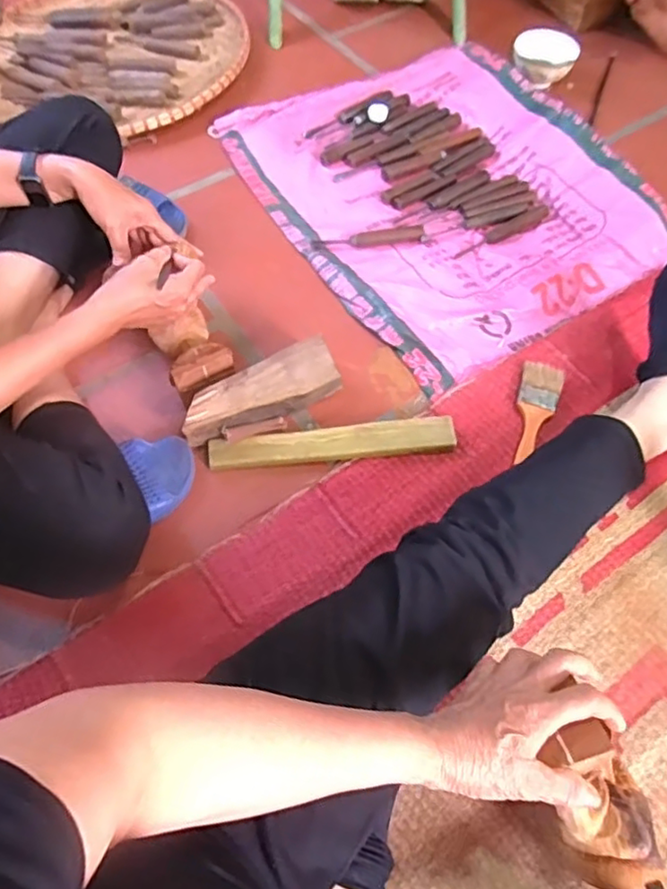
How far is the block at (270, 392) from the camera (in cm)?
73.2
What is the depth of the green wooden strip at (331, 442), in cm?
72.5
